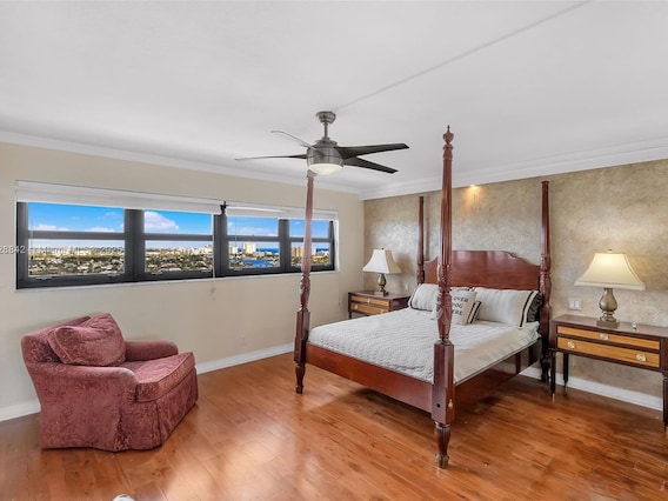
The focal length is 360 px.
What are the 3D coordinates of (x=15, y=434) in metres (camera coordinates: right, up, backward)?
(-2.44, -1.41, -2.87)

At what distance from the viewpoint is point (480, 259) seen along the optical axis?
14.1 feet

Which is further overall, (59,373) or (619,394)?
(619,394)

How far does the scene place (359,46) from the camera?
1.73m

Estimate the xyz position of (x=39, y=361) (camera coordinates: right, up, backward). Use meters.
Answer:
(-2.09, -0.79, -2.65)

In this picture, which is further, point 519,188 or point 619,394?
point 519,188

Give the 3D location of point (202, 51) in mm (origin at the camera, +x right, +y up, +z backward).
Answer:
(-645, 984, -1809)

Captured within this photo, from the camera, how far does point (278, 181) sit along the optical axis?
480 cm

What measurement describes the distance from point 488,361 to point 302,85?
2.45 m

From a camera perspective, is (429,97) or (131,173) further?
(131,173)

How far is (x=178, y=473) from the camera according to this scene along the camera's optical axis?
92.3 inches

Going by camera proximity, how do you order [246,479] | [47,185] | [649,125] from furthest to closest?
1. [47,185]
2. [649,125]
3. [246,479]

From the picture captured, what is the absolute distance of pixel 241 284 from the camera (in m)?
4.52

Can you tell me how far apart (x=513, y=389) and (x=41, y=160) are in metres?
4.94

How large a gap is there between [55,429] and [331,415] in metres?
2.00

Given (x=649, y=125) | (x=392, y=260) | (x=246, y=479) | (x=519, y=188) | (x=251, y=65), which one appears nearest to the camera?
(x=251, y=65)

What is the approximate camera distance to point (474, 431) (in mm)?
2801

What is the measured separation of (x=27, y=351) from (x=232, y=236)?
227 cm

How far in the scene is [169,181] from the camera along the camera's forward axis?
3.97 m

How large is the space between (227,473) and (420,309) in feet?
8.97

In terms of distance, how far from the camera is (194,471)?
7.78ft

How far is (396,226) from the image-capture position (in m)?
5.38

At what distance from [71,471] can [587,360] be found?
441 cm
